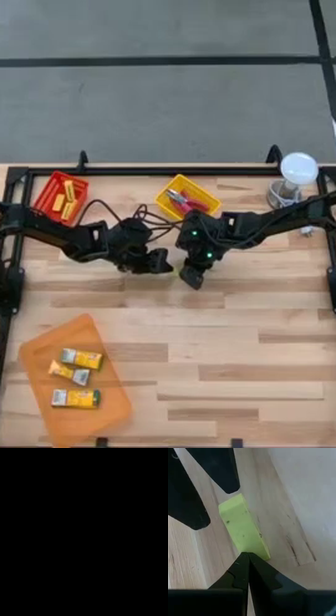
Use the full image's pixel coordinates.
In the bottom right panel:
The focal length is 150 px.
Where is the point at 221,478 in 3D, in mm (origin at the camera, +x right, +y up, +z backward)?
(-23, 39, -108)

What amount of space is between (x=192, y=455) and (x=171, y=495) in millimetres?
57

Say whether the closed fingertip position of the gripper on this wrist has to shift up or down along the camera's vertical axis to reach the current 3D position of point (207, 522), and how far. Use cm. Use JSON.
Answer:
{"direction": "up", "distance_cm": 2.4}

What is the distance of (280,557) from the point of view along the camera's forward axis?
0.11m

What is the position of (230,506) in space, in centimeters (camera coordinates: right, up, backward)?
(-1.4, 1.7, -10.1)

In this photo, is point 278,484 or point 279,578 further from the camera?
point 278,484

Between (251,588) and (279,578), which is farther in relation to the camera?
(251,588)

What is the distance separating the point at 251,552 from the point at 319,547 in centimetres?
4.5

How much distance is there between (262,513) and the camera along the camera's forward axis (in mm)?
123

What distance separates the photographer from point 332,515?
0.11 m

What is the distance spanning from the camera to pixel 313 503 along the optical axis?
11.1cm

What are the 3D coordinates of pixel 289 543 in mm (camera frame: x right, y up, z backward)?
(26, -8, -113)

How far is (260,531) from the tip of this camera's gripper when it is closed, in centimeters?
2.4

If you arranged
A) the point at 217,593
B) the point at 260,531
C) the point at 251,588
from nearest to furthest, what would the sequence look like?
the point at 217,593
the point at 251,588
the point at 260,531

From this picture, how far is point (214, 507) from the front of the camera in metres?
0.14

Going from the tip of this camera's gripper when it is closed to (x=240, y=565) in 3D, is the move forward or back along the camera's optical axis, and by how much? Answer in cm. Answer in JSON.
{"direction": "back", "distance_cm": 2.8}

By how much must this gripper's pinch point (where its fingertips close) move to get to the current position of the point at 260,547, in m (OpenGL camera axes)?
(0.008, 0.008, 0.003)

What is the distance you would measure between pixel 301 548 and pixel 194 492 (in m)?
0.08

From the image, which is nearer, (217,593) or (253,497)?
(217,593)

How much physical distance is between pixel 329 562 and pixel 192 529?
11.8 cm

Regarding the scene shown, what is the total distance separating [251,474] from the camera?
0.13 m

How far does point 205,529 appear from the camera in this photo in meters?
0.14

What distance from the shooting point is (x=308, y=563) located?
0.352 ft

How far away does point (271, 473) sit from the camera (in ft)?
0.41

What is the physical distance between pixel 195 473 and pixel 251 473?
0.06 m

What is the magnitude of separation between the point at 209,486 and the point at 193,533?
49mm

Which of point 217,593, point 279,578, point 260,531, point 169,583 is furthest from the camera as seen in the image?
point 169,583
